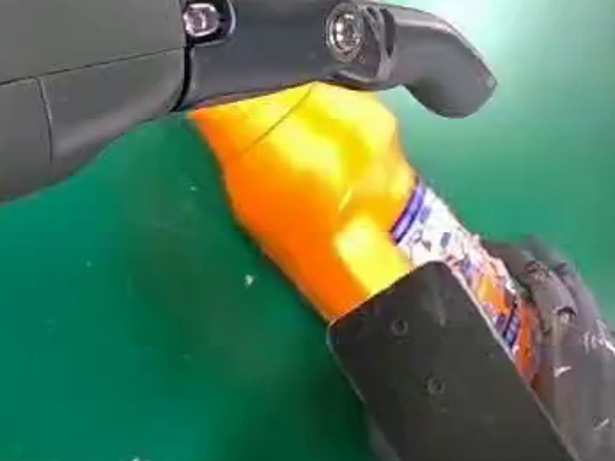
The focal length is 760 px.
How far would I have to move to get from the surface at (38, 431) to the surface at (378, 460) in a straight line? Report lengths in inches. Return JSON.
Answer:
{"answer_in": 6.4}
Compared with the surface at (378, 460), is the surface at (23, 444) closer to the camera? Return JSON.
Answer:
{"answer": true}
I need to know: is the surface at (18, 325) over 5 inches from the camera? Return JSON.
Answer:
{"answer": true}
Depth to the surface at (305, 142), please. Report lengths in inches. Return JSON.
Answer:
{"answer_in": 11.4}
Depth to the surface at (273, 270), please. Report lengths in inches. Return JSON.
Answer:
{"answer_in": 13.4}
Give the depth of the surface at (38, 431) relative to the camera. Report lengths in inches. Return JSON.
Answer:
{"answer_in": 9.7}
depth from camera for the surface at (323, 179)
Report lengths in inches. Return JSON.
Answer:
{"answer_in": 11.4}
